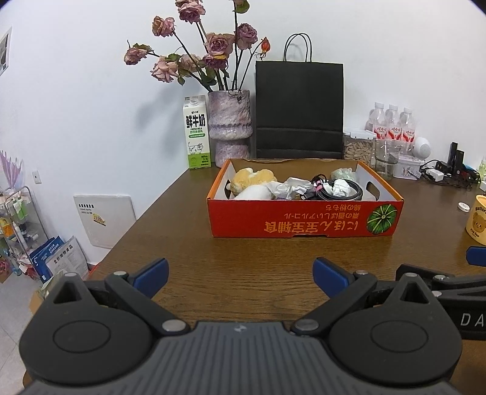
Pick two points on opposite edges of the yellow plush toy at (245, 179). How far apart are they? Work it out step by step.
True size: about 8.8 cm
Endpoints: (230, 185), (270, 170)
Apparent size = sqrt((270 - 230)^2 + (185 - 170)^2) = 43 px
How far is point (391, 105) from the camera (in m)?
0.593
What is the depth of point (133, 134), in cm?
80.9
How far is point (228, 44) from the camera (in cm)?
46.2
